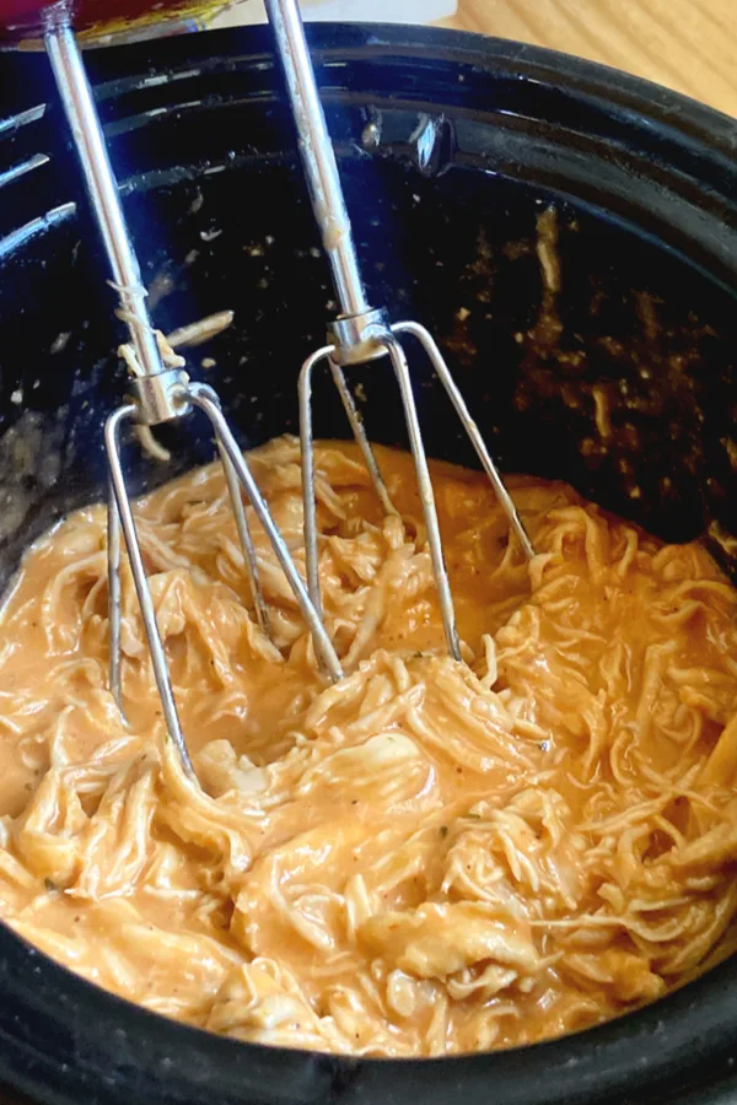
What's the distance from my viewpoint to the beater shaft at (x=156, y=402)? Roughly is fine.

about 30 cm

